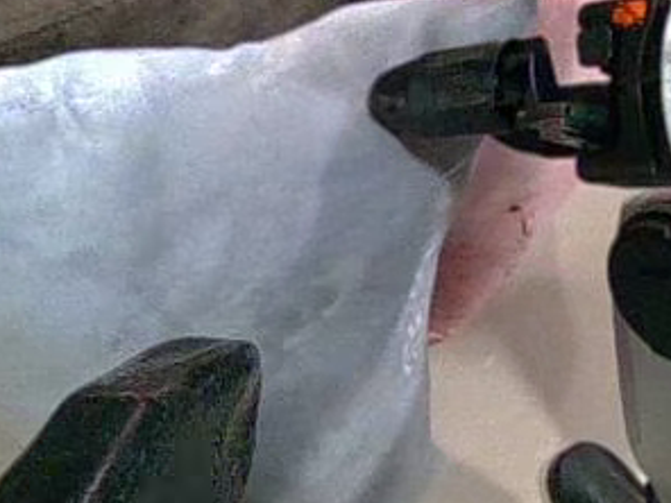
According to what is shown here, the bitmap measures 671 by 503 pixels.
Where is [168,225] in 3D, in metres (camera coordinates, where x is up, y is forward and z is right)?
(0.008, 0.309, -0.052)

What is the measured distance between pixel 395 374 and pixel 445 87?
15.4cm

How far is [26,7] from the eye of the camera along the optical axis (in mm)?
343

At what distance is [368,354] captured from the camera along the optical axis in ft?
1.250

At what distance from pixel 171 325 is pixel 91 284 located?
0.030 metres

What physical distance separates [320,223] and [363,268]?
0.095 feet

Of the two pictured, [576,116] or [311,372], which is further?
[311,372]

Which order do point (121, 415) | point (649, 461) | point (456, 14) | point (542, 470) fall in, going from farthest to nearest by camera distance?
point (542, 470)
point (649, 461)
point (456, 14)
point (121, 415)

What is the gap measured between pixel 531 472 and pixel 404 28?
462 millimetres

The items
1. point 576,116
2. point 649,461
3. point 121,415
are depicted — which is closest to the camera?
point 121,415

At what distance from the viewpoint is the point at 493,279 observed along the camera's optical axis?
0.645 metres

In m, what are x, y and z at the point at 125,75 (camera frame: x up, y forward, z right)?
(0.054, 0.301, -0.063)

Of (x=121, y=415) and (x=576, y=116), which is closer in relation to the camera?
(x=121, y=415)

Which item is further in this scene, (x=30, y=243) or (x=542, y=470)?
(x=542, y=470)

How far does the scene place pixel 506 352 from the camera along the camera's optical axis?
729 millimetres

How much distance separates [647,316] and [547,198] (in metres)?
0.150

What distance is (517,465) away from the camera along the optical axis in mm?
696

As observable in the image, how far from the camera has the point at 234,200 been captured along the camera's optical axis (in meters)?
0.314

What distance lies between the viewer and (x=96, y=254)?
1.002ft

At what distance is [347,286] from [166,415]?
10.60 inches

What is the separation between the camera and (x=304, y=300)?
13.47 inches

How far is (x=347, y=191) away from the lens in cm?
32.8

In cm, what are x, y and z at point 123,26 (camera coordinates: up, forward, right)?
(8.8, 38.4, -8.1)
